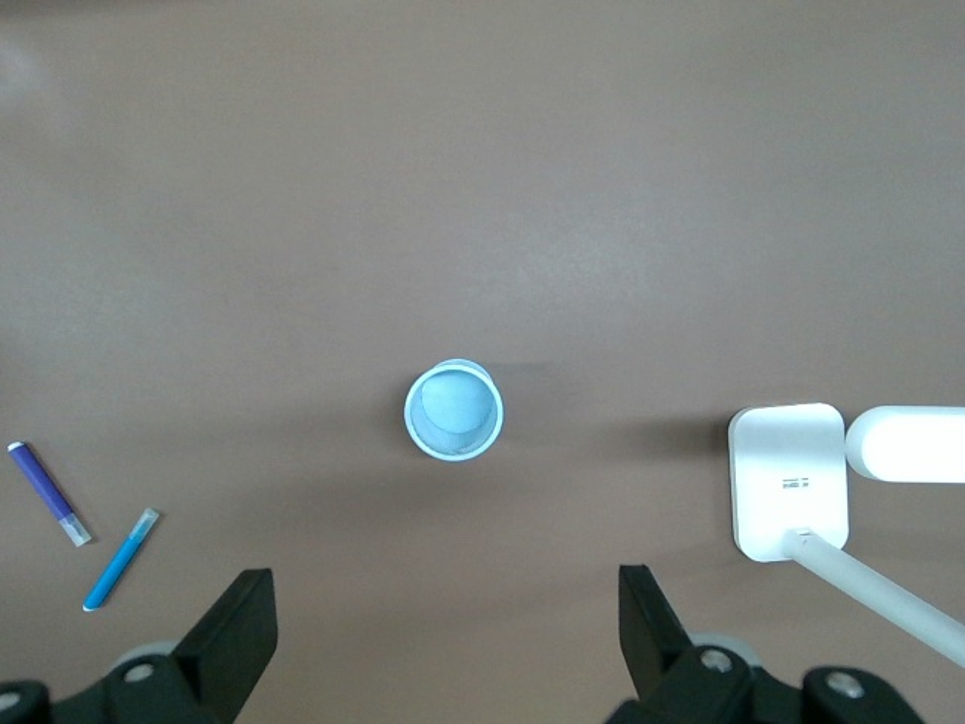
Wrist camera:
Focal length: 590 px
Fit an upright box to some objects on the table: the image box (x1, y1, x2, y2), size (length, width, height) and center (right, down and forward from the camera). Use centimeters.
1. light blue cup: [404, 359, 504, 462]; [9.2, 9.1, 7.9]; [-2.9, 4.7, 59.2] cm

